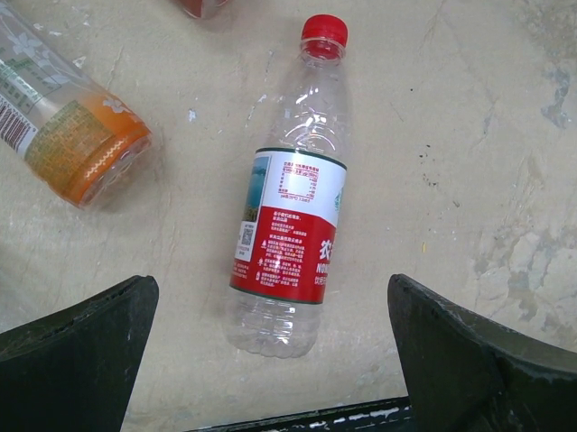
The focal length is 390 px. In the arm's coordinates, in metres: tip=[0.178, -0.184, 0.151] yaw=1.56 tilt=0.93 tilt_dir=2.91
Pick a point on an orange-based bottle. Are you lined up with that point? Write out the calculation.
Orange-based bottle: pixel (37, 117)
Going straight down, the gripper lands at: (229, 265)
Gap right in the image ≈ -0.105 m
Gap up in the image ≈ 0.078 m
Image right, in the arm's axes = (cos(yaw), sin(yaw)) = (cos(1.56), sin(1.56)) = (0.011, 1.000)
Image up, in the arm's axes = (-sin(yaw), cos(yaw)) = (-1.000, 0.011)
Move = gap right · image right + gap up · image up = -0.105 · (0.011, 1.000) + 0.078 · (-1.000, 0.011) = (-0.079, -0.104) m
New position = tip + move = (0.178, -0.184) + (-0.079, -0.104) = (0.099, -0.288) m
Distance to move = √((-0.079)² + (-0.104)²) = 0.131 m
Lined up (within 0.02 m)? 0.131 ≥ 0.02, so no
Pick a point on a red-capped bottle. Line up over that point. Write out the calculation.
Red-capped bottle: pixel (290, 229)
Going straight down, the gripper lands at: (229, 265)
Gap right in the image ≈ 0.032 m
Gap up in the image ≈ 0.022 m
Image right, in the arm's axes = (cos(yaw), sin(yaw)) = (cos(1.56), sin(1.56)) = (0.011, 1.000)
Image up, in the arm's axes = (-sin(yaw), cos(yaw)) = (-1.000, 0.011)
Move = gap right · image right + gap up · image up = 0.032 · (0.011, 1.000) + 0.022 · (-1.000, 0.011) = (-0.022, 0.032) m
New position = tip + move = (0.178, -0.184) + (-0.022, 0.032) = (0.156, -0.152) m
Distance to move = √((-0.022)² + 0.032²) = 0.039 m
Lined up before the move (within 0.02 m)? 0.039 ≥ 0.02, so no
